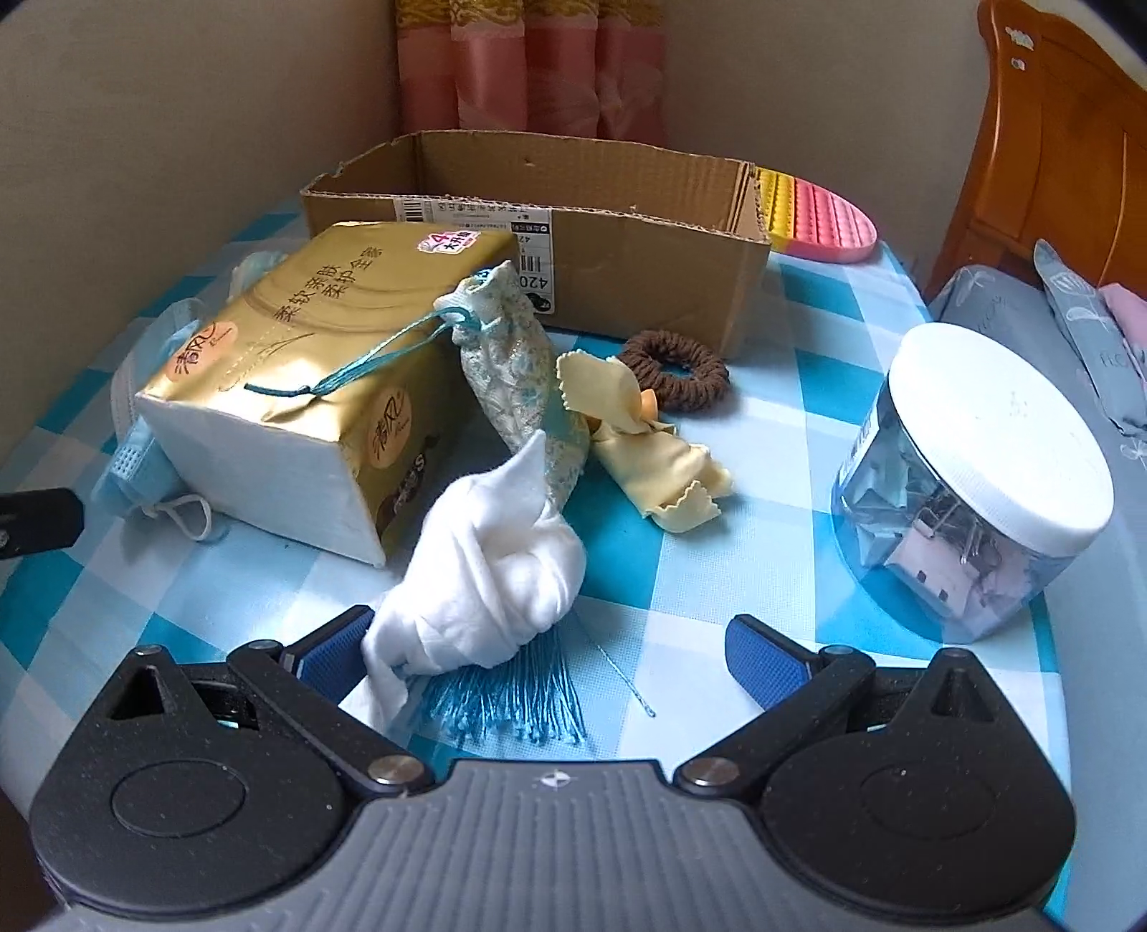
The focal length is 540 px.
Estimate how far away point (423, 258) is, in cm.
18.2
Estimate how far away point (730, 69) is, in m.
0.752
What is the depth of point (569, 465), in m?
0.170
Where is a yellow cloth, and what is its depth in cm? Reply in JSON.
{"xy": [671, 477], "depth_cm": 17.2}
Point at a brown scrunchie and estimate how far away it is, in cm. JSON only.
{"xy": [654, 348], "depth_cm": 22.7}
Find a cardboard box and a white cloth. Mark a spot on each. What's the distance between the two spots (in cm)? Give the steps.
Cardboard box: at (635, 237), depth ≈ 20.3 cm
White cloth: at (495, 571), depth ≈ 12.3 cm
Gap across the image ≈ 13.3 cm
Depth gap = 20.3 - 12.3 = 8.0 cm
Distance = √(gap across the image² + depth gap²) = √(13.3² + 8.0²) = 15.5 cm
